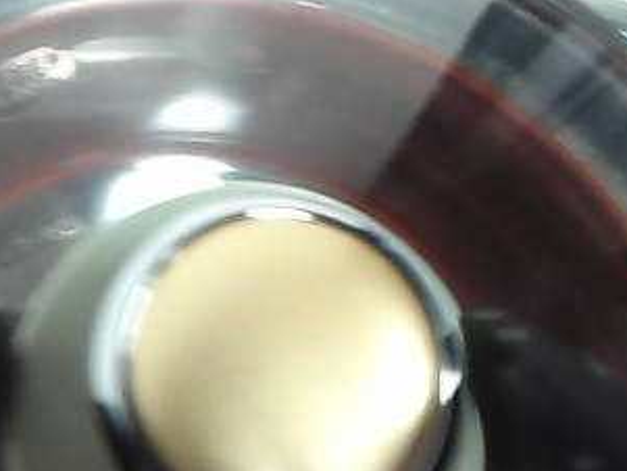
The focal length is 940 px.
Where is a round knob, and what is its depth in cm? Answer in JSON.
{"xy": [288, 349], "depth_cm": 11.3}
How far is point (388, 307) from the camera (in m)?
0.118
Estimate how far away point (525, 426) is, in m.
0.108
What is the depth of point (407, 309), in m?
0.119
